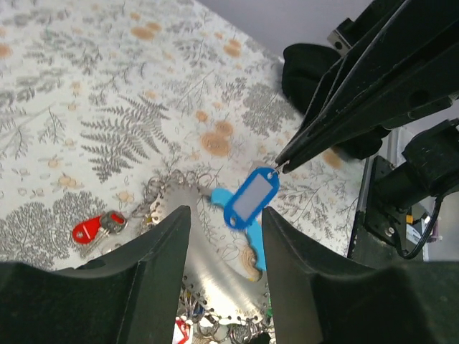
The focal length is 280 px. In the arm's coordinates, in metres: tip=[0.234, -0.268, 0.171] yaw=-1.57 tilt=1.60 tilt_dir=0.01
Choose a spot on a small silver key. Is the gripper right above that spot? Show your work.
Small silver key: at (113, 222)
Going straight down, the gripper lands at: (165, 298)
Error right in the picture: about -0.063 m
Error up in the picture: about 0.063 m
Picture right, in the arm's axes = (cos(yaw), sin(yaw)) = (cos(-1.57), sin(-1.57)) = (0.001, -1.000)
Picture up, in the arm's axes = (-sin(yaw), cos(yaw)) = (1.000, 0.001)
Move = error right * picture right + error up * picture up = -0.063 * (0.001, -1.000) + 0.063 * (1.000, 0.001) = (0.063, 0.063) m
Target = tip + move = (0.234, -0.268) + (0.063, 0.063) = (0.297, -0.205) m
Length of the move = sqrt(0.063^2 + 0.063^2) = 0.089 m
Lined up (within 0.02 m)? 0.089 >= 0.02, so no
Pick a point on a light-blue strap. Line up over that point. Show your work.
Light-blue strap: at (220, 196)
Going straight down, the gripper lands at: (165, 298)
Error right in the picture: about 0.047 m
Error up in the picture: about 0.123 m
Picture right, in the arm's axes = (cos(yaw), sin(yaw)) = (cos(-1.57), sin(-1.57)) = (0.001, -1.000)
Picture up, in the arm's axes = (-sin(yaw), cos(yaw)) = (1.000, 0.001)
Move = error right * picture right + error up * picture up = 0.047 * (0.001, -1.000) + 0.123 * (1.000, 0.001) = (0.123, -0.047) m
Target = tip + move = (0.234, -0.268) + (0.123, -0.047) = (0.357, -0.315) m
Length of the move = sqrt(0.123^2 + (-0.047)^2) = 0.132 m
Lined up before moving (within 0.02 m)? 0.132 >= 0.02, so no
